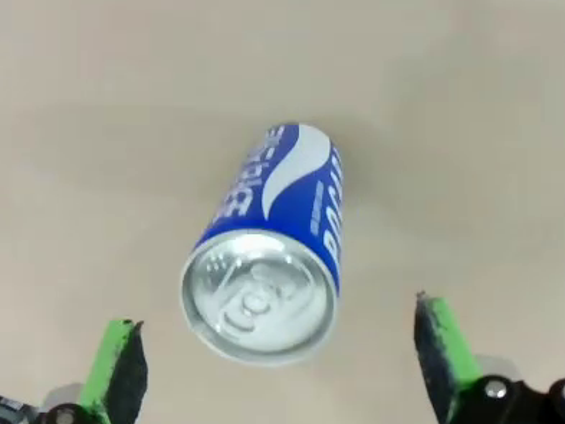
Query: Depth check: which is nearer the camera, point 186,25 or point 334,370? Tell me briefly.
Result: Point 186,25 is nearer.
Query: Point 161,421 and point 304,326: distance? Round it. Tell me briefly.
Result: Close to 27cm.
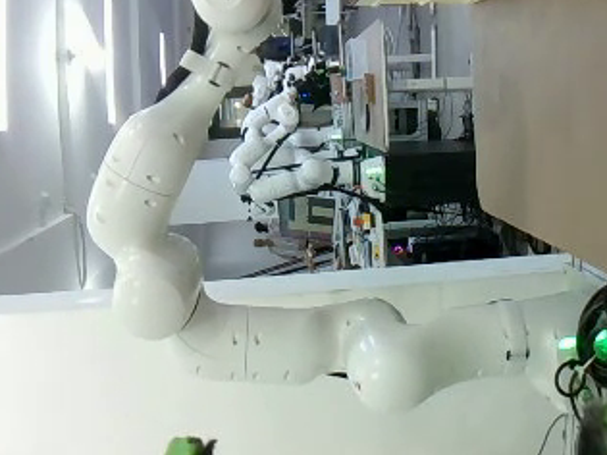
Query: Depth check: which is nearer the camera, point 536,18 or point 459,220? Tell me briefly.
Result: Point 536,18 is nearer.
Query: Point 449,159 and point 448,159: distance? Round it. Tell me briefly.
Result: Close to 1cm.
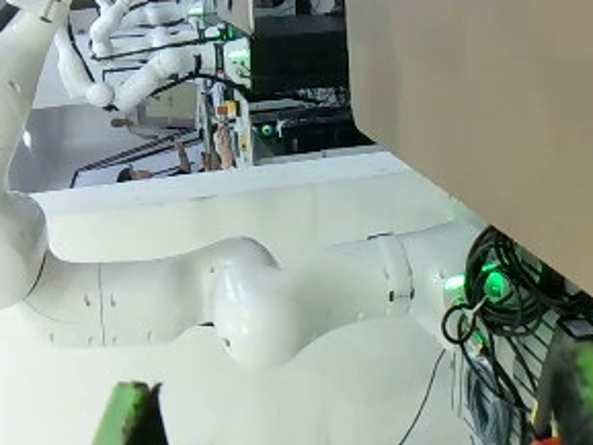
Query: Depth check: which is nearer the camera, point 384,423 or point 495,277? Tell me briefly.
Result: Point 495,277 is nearer.
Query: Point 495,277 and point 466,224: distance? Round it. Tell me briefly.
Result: Close to 11cm.
